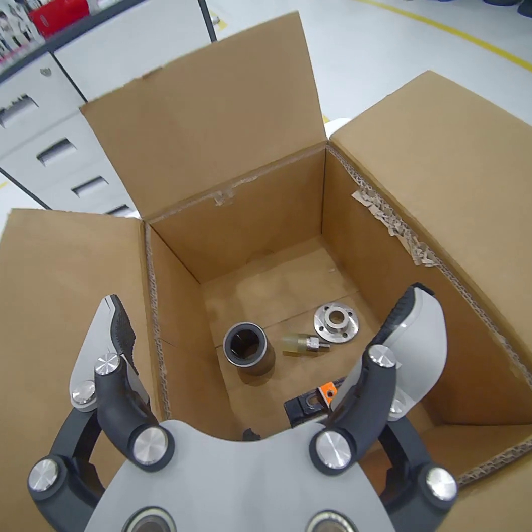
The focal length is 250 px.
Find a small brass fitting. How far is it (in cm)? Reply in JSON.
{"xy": [301, 344], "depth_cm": 31.3}
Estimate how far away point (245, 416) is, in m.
0.302
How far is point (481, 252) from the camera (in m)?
0.162
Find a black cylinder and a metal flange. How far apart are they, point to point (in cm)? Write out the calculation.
Black cylinder: pixel (248, 347), depth ≈ 31.9 cm
Metal flange: pixel (335, 320), depth ≈ 33.1 cm
Offset in the image plane ≈ 12.3 cm
Depth offset = 33.1 - 31.9 = 1.2 cm
Total distance = sqrt(offset in the image plane^2 + depth offset^2) = sqrt(12.3^2 + 1.2^2) = 12.4 cm
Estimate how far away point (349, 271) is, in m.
0.344
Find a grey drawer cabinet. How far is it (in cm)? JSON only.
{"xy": [53, 147], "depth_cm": 65.4}
